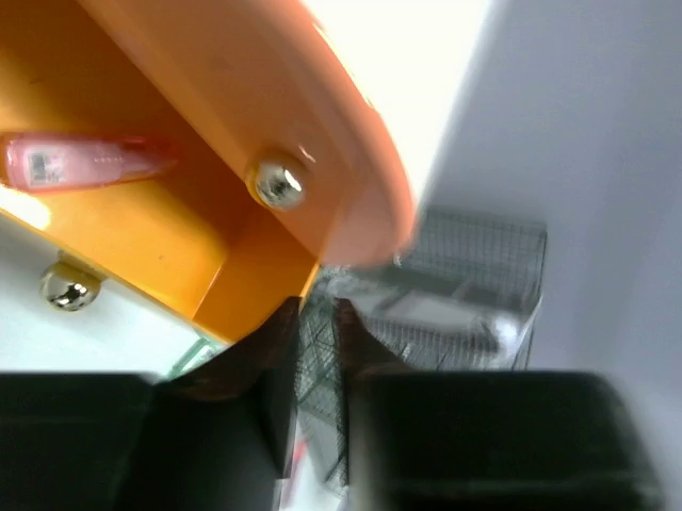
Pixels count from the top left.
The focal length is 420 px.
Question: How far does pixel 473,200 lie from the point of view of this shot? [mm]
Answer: 593 millimetres.

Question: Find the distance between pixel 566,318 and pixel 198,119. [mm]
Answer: 731 millimetres.

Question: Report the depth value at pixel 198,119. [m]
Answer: 0.152 metres.

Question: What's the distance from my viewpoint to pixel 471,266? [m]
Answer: 0.669 metres.

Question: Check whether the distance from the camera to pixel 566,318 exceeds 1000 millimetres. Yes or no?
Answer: No.

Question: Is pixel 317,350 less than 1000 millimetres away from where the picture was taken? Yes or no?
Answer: Yes.

